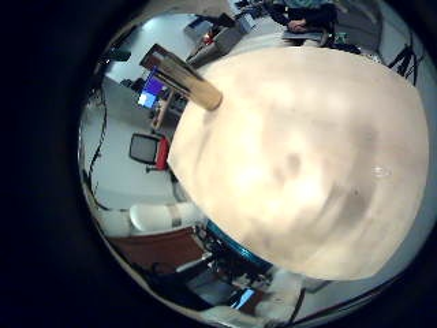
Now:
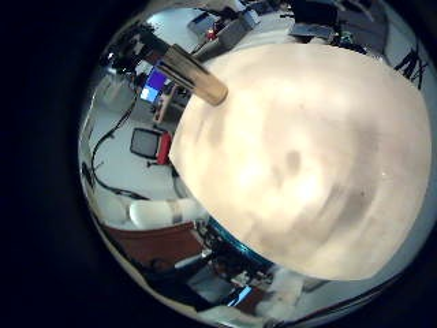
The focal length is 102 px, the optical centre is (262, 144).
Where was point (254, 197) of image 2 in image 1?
[253, 201]
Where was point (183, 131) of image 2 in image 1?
[181, 137]
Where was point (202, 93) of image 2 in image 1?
[198, 99]
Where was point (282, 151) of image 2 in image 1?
[278, 154]
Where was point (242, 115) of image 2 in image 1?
[239, 120]
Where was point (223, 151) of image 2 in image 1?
[221, 155]
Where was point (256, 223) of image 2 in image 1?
[255, 224]
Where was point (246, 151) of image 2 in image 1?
[243, 155]
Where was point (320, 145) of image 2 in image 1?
[316, 147]
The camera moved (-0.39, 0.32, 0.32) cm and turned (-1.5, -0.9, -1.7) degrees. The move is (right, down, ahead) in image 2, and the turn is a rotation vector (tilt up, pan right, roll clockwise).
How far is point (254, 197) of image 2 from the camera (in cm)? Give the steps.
In image 1: (253, 201)
Lens distortion: too large to triangulate
Depth by eye: about 25.3 cm
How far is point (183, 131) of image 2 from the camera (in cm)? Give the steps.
In image 1: (181, 137)
Lens distortion: too large to triangulate
Depth by eye: about 48.1 cm
